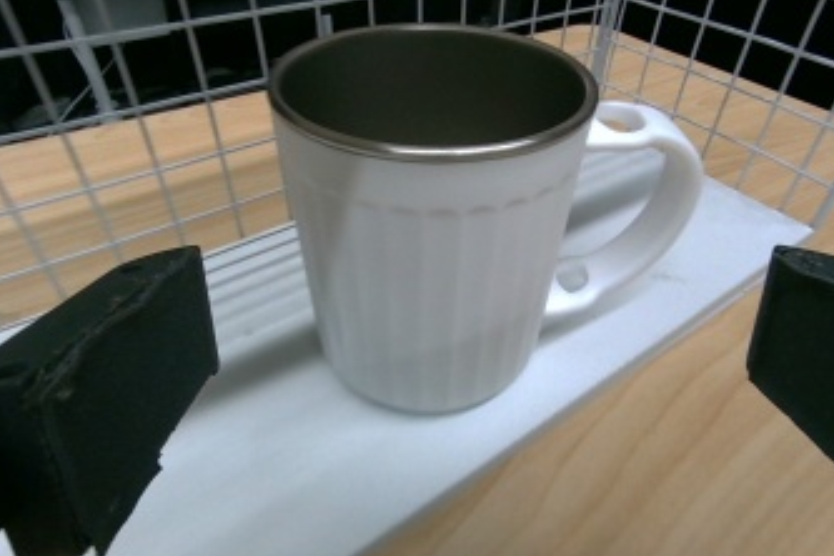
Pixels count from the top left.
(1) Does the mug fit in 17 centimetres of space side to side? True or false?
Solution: True.
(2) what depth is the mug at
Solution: 12.4 centimetres.
